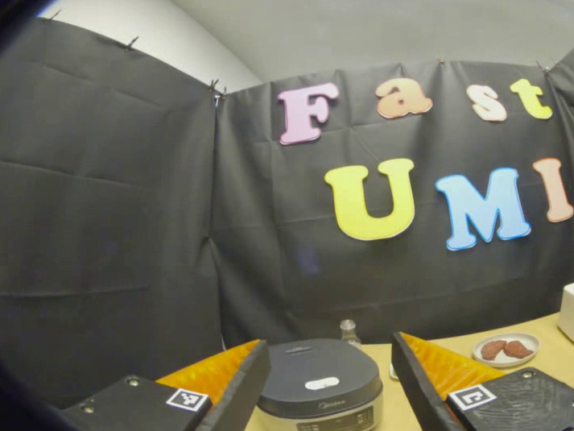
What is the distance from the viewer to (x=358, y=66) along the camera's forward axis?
113.2 centimetres

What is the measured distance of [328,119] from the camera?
1.103 metres

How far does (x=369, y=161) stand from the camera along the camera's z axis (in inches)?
38.54

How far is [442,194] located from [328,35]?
278.1 cm

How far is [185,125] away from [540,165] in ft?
5.504

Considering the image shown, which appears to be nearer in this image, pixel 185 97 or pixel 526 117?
pixel 526 117

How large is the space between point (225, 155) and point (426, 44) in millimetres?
2775

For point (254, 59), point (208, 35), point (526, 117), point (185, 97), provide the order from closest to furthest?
point (526, 117) < point (185, 97) < point (208, 35) < point (254, 59)

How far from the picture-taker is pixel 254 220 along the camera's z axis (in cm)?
109.7

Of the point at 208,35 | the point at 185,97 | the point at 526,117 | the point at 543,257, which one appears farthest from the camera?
the point at 208,35

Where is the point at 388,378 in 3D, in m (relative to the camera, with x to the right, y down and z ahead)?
(0.252, 0.512, 0.531)

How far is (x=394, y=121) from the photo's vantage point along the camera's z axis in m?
0.983

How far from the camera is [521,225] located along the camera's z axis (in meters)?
0.693

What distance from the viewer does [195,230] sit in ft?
3.570

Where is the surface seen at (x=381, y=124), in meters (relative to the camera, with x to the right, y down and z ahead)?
(0.402, -0.454, 1.000)

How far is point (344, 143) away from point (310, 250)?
52.8cm

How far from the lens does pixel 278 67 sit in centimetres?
310.3

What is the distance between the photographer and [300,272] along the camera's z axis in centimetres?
99.2

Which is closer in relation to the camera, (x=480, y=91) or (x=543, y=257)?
(x=543, y=257)

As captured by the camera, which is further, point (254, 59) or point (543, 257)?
point (254, 59)

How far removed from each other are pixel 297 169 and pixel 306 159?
0.214 ft

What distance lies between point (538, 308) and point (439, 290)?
48.6 cm

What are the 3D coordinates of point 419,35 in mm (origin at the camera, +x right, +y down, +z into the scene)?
(1372, -2319, 1920)
